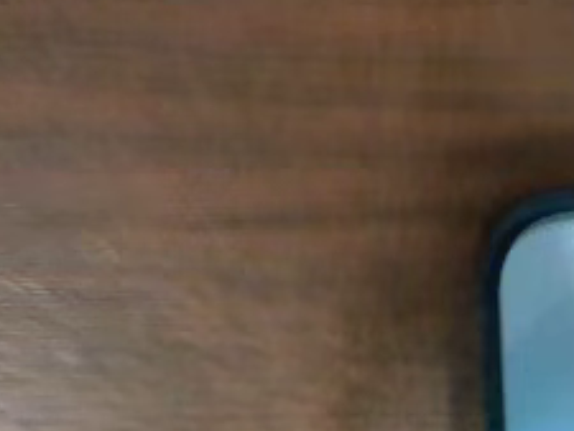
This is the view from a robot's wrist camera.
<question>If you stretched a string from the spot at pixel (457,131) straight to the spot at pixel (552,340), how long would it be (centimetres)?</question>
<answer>2.7</answer>
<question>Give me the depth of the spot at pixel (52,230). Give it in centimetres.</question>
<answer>10.6</answer>
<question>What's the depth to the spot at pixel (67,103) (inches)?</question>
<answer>4.0</answer>
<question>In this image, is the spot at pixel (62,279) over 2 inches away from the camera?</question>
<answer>yes</answer>
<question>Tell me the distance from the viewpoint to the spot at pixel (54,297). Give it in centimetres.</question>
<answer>10.8</answer>
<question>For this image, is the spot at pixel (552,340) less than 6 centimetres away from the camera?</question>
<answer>no</answer>
